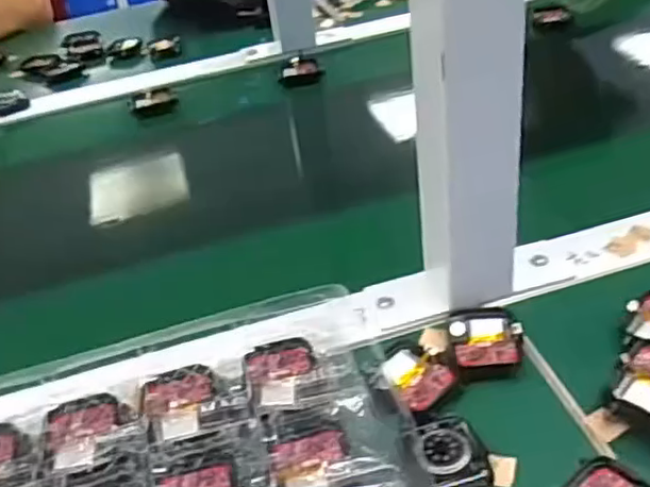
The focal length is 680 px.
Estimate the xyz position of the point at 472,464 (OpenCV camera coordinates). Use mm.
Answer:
(65, 98, 302)

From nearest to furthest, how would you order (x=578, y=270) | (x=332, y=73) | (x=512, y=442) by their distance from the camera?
1. (x=512, y=442)
2. (x=578, y=270)
3. (x=332, y=73)

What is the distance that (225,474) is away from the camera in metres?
0.31

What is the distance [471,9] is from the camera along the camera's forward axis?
290mm

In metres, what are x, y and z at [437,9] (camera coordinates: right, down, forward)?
(0.048, -0.100, 0.292)

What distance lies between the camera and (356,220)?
0.79 m

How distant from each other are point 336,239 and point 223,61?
239mm

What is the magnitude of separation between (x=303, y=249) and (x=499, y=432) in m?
0.48

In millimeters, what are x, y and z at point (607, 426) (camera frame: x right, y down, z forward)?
(133, 86, 321)

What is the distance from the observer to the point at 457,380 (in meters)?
0.35

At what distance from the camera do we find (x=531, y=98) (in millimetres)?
1320

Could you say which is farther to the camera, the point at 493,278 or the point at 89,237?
the point at 89,237

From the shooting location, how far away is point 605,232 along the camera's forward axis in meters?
0.43

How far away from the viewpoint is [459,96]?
31.3 cm

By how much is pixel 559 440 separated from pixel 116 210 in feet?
1.66

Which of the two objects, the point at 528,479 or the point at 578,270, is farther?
the point at 578,270

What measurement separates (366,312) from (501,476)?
0.419 feet

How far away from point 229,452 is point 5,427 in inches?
4.62

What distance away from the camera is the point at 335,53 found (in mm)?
738

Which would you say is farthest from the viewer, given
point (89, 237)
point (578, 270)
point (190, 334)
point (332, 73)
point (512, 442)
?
point (332, 73)

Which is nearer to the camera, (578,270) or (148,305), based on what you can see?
(578,270)

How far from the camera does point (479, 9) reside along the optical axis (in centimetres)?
29.1
